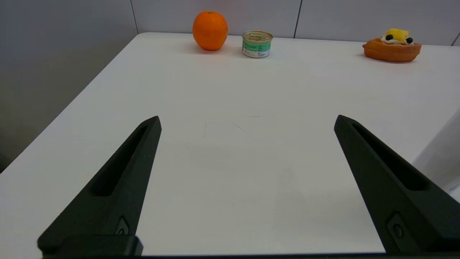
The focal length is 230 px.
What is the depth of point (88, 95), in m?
0.36
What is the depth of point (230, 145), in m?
0.29
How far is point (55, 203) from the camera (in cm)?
21.8
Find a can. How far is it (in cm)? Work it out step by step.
Position in the image: (257, 39)
Endpoints: (242, 44), (270, 44)
Size in the image = 270 - 242 = 28 px
Real size ~ 5.9 cm
Depth = focal length * real size / size in the image = 230 * 5.9 / 28 = 48.5 cm
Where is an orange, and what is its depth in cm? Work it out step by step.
Position in the image: (210, 23)
Endpoints: (192, 30), (228, 30)
Size in the image = 228 - 192 = 36 px
Real size ~ 7.3 cm
Depth = focal length * real size / size in the image = 230 * 7.3 / 36 = 46.6 cm
